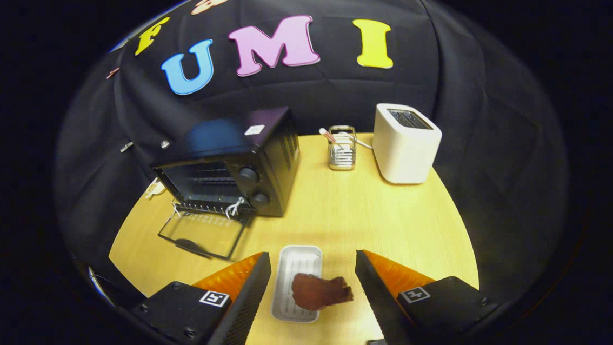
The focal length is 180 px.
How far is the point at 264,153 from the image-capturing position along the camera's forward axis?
284 millimetres

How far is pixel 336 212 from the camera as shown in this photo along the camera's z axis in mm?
360

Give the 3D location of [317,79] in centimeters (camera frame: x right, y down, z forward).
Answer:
(4.2, -43.6, 63.1)

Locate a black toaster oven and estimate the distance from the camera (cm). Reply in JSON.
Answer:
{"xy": [229, 160], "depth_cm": 27.3}

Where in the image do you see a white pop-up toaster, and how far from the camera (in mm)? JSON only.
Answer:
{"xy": [405, 144], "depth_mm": 313}

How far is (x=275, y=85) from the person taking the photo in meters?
0.65

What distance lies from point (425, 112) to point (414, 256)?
0.78m

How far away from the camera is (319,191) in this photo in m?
0.42

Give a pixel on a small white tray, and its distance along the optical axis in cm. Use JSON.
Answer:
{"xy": [299, 263], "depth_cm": 26.2}

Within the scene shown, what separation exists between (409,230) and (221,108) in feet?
2.86

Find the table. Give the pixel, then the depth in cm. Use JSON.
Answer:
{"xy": [370, 219], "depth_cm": 32.9}

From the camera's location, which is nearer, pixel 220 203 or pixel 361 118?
pixel 220 203

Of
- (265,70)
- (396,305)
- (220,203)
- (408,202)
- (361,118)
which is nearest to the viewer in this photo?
(396,305)

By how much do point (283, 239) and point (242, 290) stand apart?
0.852 feet

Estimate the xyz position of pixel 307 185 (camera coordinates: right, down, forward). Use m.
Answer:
(0.003, 0.038, 0.444)

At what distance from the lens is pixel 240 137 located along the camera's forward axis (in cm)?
30.9

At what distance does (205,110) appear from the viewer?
71.1cm

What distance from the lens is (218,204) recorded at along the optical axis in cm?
38.9

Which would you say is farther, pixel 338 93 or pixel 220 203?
pixel 338 93

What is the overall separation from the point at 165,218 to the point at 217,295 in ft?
1.82

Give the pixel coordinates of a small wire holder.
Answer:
(342, 149)

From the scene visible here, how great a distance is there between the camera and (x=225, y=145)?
11.61 inches
